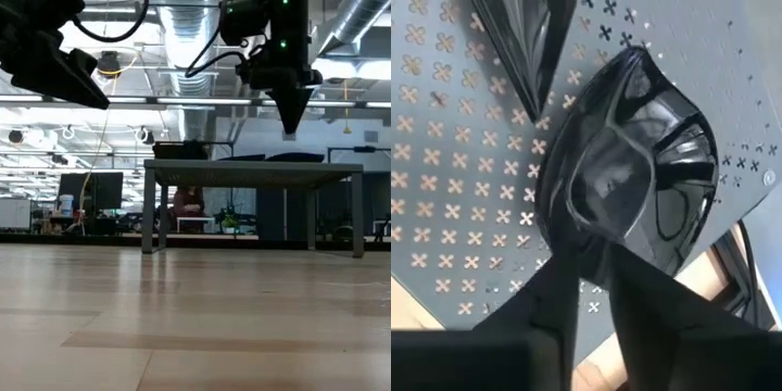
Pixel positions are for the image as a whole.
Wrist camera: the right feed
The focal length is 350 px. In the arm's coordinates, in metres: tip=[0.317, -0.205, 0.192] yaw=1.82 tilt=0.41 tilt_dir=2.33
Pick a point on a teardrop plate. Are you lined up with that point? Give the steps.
Teardrop plate: at (630, 163)
Where the gripper would land: (548, 227)
Offset right in the image ~ 0.034 m
Offset up in the image ~ 0.027 m
Image right, in the arm's axes = (cos(yaw), sin(yaw)) = (cos(1.82), sin(1.82)) = (-0.247, 0.969)
Image up, in the arm's axes = (-sin(yaw), cos(yaw)) = (-0.969, -0.247)
Move = offset right * image right + offset up * image up = 0.034 * (-0.247, 0.969) + 0.027 * (-0.969, -0.247) = (-0.035, 0.026) m
Target = tip + move = (0.317, -0.205) + (-0.035, 0.026) = (0.282, -0.179) m
Distance to move = sqrt((-0.035)**2 + 0.026**2) = 0.044 m
Lined up (within 0.02 m)? 0.044 >= 0.02, so no
